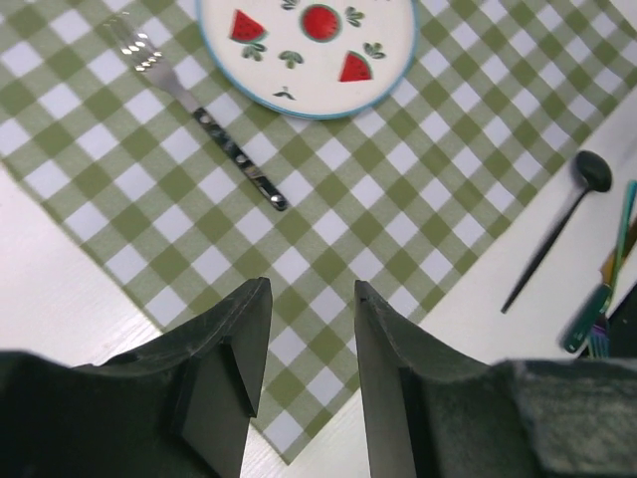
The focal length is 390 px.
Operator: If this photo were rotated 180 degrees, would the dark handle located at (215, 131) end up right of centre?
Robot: yes
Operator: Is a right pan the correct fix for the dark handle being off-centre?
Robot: no
